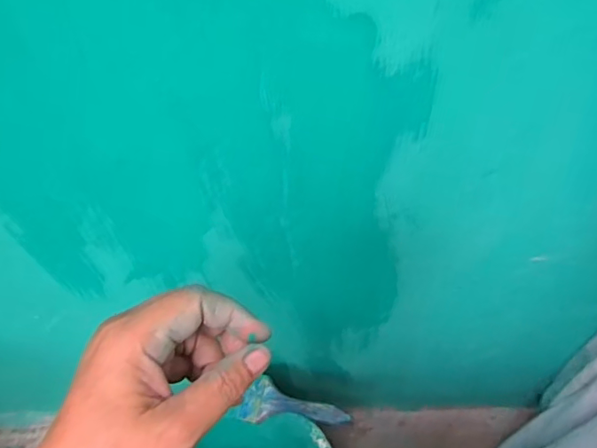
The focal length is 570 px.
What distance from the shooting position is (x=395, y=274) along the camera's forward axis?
0.574 meters

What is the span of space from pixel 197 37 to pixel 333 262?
0.819 ft

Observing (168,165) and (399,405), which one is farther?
(399,405)

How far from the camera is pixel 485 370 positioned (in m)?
0.710

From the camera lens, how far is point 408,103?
1.409ft

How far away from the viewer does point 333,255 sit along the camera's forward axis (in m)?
0.554

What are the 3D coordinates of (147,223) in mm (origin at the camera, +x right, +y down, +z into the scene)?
(-136, 1, 532)

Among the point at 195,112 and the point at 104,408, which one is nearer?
the point at 104,408

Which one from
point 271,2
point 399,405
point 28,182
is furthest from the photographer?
point 399,405

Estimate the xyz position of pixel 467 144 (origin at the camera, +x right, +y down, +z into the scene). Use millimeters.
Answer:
(135, -62, 451)

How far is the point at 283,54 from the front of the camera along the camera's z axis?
0.405 m

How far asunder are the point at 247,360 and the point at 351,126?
0.746ft

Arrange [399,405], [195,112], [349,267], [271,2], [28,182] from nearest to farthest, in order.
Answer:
[271,2], [195,112], [28,182], [349,267], [399,405]

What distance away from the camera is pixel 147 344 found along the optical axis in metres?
0.261

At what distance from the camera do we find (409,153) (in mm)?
463

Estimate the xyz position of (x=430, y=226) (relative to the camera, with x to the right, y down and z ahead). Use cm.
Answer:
(12.3, 0.3, 52.1)

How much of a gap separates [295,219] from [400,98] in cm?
14.8

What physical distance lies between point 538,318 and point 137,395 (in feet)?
1.656

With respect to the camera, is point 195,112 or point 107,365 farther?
point 195,112

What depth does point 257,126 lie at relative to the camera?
0.449m

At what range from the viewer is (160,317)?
0.268 metres

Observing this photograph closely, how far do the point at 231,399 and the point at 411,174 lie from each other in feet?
0.904

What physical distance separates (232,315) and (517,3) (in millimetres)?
268
